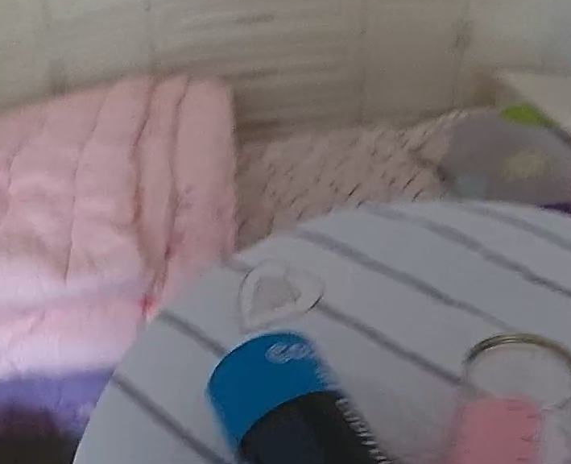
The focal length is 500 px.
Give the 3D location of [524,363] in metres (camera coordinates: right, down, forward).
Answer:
(0.114, 0.061, 0.212)

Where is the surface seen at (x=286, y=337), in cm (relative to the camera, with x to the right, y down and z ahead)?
(0.0, 5.1, 24.1)

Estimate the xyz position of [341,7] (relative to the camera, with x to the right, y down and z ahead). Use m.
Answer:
(0.164, -0.857, 1.746)

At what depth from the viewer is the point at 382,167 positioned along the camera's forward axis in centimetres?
137.0

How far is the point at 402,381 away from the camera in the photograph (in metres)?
0.279

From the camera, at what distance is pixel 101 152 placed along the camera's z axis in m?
1.008

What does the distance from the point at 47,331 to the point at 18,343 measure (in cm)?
6.0

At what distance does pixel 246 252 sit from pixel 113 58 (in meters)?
1.659

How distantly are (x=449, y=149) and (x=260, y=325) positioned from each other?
109.1cm

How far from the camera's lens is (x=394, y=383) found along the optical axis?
0.912 feet

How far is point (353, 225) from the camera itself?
412 mm

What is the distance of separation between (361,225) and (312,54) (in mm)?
1581

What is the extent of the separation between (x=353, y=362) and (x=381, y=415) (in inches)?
1.63

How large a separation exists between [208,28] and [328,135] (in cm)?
66.1

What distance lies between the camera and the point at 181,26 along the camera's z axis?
172.9 centimetres

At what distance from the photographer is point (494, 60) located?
188.2 centimetres

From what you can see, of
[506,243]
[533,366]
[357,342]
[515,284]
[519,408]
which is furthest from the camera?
[506,243]

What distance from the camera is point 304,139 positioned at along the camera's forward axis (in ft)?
5.145

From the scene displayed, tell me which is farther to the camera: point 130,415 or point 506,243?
point 506,243

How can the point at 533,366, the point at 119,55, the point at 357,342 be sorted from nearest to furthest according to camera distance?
the point at 533,366, the point at 357,342, the point at 119,55

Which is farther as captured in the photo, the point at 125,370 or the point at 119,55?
the point at 119,55

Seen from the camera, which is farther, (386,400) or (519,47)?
(519,47)

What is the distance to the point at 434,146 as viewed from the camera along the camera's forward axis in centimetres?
136.5
